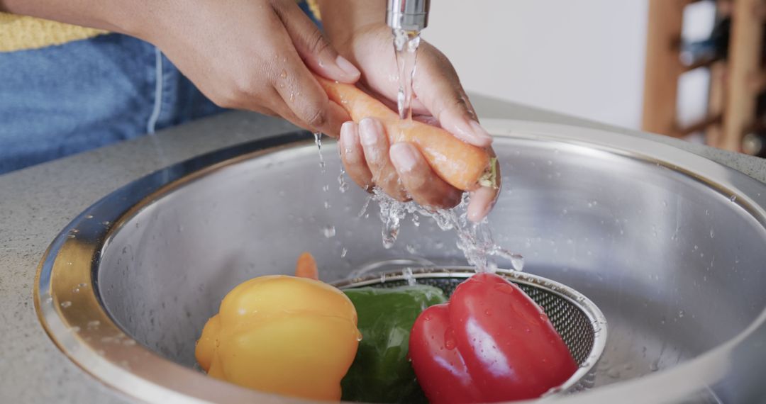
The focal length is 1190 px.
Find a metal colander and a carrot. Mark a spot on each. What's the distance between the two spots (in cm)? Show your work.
Metal colander: pixel (542, 292), depth ~ 79.2 cm
Carrot: pixel (423, 137), depth ~ 75.1 cm
Gap across the image ~ 12.9 cm
Depth gap = 79.2 - 75.1 = 4.1 cm
Total distance = sqrt(gap across the image**2 + depth gap**2) = sqrt(12.9**2 + 4.1**2) = 13.5 cm
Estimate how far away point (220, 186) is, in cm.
85.4
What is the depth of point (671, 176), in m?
0.800
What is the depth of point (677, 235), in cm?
79.9
